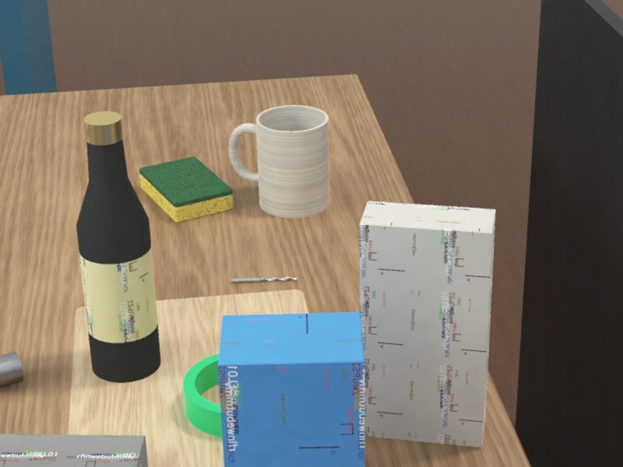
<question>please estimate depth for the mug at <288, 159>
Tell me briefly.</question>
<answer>Looks like 1.38 m.</answer>
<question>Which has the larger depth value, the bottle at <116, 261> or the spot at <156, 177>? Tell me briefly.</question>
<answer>The spot at <156, 177>, by depth.</answer>
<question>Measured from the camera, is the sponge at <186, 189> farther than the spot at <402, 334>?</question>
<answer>Yes</answer>
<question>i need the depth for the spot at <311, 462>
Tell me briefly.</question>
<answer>Depth: 0.88 m.</answer>
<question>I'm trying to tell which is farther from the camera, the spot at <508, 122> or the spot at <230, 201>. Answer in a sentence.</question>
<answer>It would be the spot at <508, 122>.</answer>
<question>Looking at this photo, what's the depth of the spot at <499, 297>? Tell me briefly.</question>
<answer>Somewhere near 2.49 m.</answer>
